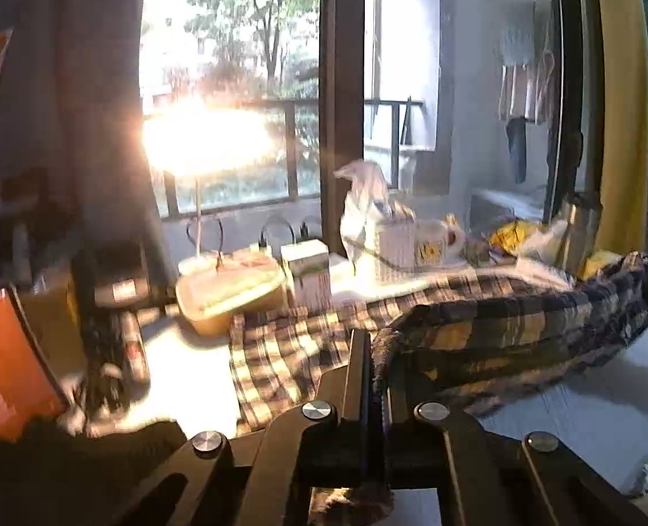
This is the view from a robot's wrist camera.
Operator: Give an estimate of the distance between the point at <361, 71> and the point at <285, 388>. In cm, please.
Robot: 56 cm
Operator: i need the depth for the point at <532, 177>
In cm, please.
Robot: 177 cm
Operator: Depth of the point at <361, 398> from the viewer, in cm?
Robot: 9 cm
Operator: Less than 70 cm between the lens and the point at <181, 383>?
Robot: yep
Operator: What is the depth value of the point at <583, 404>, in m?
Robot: 0.29 m
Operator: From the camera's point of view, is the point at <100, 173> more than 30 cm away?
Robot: yep
